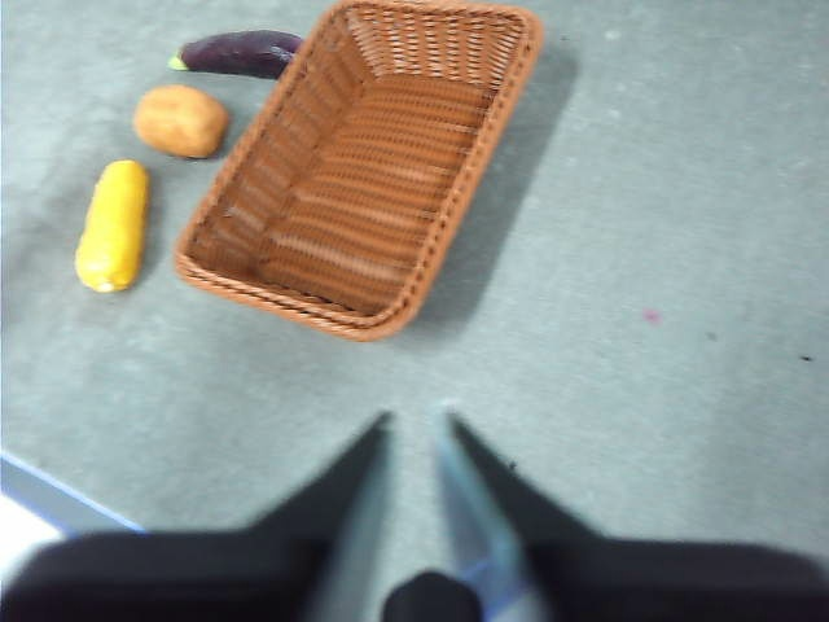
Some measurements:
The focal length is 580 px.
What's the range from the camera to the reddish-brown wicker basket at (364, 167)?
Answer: 47.7 centimetres.
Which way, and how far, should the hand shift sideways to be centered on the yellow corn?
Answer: Left: 25.3 centimetres.
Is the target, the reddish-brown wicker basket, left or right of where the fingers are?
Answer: Left.
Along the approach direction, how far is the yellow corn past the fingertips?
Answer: 35.5 centimetres.
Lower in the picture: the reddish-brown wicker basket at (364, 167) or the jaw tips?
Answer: The jaw tips.
